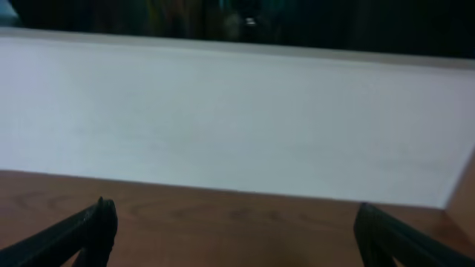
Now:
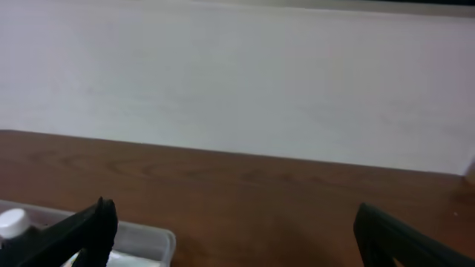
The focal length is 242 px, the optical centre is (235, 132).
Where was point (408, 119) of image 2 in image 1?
[388, 156]
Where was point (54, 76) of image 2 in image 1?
[44, 116]
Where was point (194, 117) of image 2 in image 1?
[183, 156]
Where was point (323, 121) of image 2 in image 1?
[308, 159]
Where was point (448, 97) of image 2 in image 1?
[423, 136]
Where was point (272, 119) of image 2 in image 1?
[259, 157]
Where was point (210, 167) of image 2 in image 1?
[199, 206]
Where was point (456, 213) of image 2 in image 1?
hidden
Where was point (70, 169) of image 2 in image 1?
[55, 212]
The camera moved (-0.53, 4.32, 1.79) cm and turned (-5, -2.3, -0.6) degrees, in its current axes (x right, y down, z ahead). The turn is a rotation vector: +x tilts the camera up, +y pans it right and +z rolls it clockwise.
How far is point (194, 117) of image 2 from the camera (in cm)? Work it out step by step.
In image 1: (183, 156)
Lens distortion: small
Corrected for the turn = (183, 156) rotated by (5, 2.3, 0.6) degrees = (193, 134)
Parallax in y = 134 - 117 = 17 px
Pixels from centre = 134 - 132 = 2 px
Depth = (focal length * move down - pixels from centre * move ahead) / parallax = (242 * 4.32 - 2 * 1.79) / 17 = (1045.44 - 3.58) / 17 = 1041.86 / 17 = 61.3 cm
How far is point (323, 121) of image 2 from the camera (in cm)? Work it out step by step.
In image 1: (308, 159)
Lens distortion: small
Corrected for the turn = (308, 159) rotated by (5, 2.3, 0.6) degrees = (318, 139)
Parallax in y = 139 - 121 = 18 px
Pixels from centre = 139 - 132 = 7 px
Depth = (focal length * move down - pixels from centre * move ahead) / parallax = (242 * 4.32 - 7 * 1.79) / 18 = (1045.44 - 12.53) / 18 = 1032.91 / 18 = 57.4 cm
